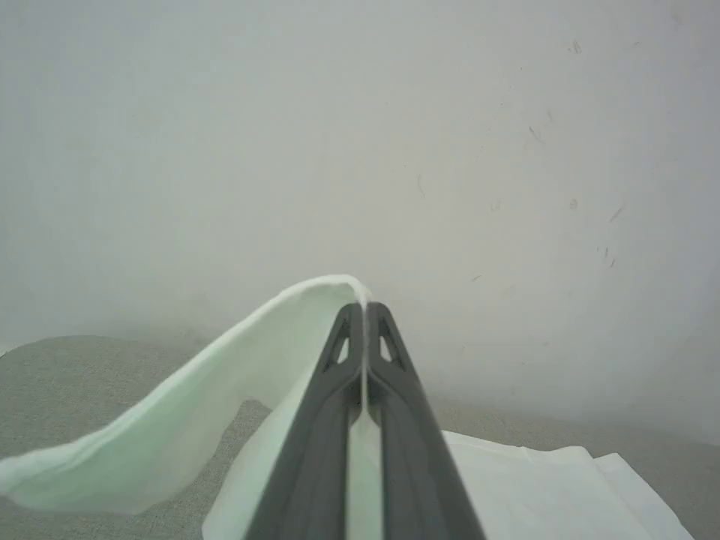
(1) how far past the spot at pixel <420, 36> is the spot at pixel <329, 241>, depth-wise
[mm]
Solution: ~100mm
(2) Depth of the spot at pixel <583, 247> from the viewer? [mm]
Solution: ~526mm
(3) Quick one: depth of the spot at pixel <130, 281>? [mm]
Solution: ~564mm
(4) From the spot at pixel <496, 127>, how far is the spot at pixel <420, 36>? [mm]
Solution: ~142mm
